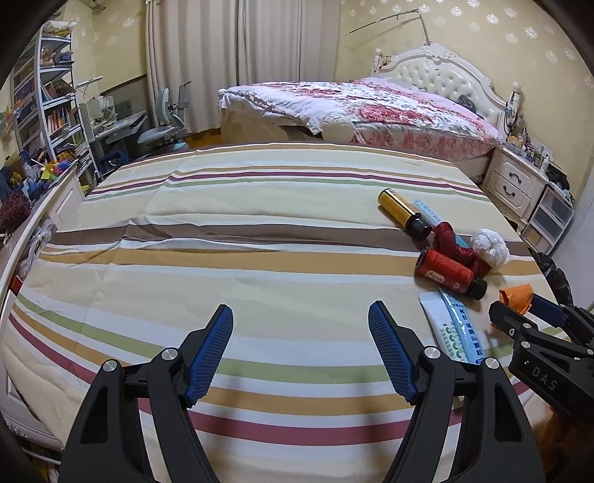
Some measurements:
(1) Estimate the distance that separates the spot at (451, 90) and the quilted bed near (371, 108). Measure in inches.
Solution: That's roughly 69.5 in.
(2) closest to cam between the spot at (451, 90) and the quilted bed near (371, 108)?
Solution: Going with the quilted bed near (371, 108).
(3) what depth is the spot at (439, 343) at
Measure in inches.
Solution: Close to 5.3 in.
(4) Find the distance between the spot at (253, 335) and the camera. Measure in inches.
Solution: I'd estimate 5.7 in.
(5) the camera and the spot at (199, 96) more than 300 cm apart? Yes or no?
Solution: No.
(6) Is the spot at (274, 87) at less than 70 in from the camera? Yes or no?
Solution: Yes.
